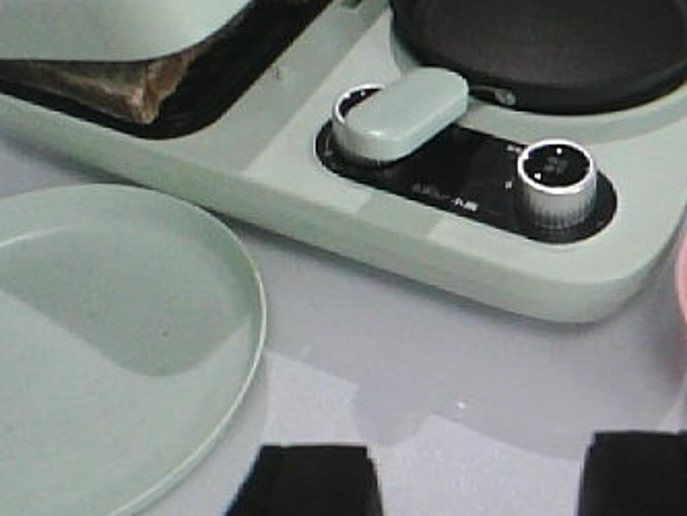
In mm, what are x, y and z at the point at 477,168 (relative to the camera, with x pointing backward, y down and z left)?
(-422, -38, -56)

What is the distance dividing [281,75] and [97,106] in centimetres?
8.2

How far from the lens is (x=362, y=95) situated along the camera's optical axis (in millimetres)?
432

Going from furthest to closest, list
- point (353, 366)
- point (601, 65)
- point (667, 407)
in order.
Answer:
point (601, 65) > point (353, 366) > point (667, 407)

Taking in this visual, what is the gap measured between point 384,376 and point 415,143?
0.104 meters

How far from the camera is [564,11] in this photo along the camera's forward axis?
0.497m

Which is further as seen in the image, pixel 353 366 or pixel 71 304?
pixel 71 304

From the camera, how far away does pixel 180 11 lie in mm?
400

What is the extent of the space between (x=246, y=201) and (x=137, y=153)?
5.7cm

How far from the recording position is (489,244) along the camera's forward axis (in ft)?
1.295

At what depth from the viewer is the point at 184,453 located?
0.407 m

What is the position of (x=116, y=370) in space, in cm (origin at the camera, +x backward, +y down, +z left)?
(-44.1, 4.7, 9.4)

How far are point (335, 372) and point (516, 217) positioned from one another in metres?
0.103

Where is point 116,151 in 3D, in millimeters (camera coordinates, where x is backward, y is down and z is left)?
(-470, -48, 101)

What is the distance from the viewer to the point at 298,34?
1.639 feet

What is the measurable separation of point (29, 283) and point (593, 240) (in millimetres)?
254

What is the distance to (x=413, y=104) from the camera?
1.307ft

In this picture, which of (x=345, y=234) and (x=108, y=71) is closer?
(x=345, y=234)

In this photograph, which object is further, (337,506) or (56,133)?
(56,133)

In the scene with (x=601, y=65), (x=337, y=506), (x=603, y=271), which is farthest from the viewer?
(x=601, y=65)

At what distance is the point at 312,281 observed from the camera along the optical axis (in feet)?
1.541

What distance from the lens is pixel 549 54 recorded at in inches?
18.61
